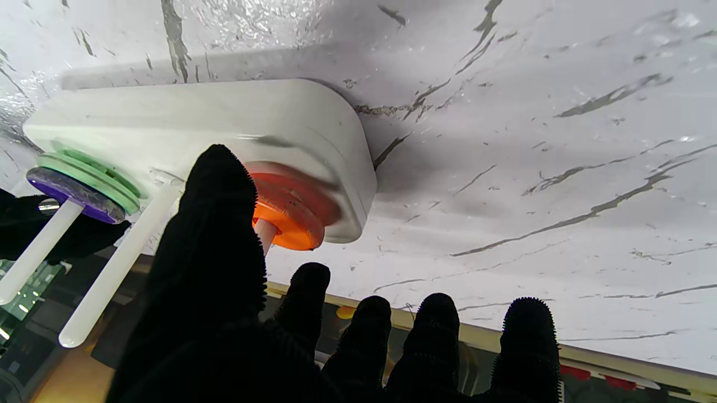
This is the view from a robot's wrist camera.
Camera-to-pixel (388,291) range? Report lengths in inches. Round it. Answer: 13 inches
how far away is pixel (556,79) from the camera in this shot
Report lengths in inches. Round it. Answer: 4 inches
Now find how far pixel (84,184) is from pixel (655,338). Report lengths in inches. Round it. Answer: 16 inches
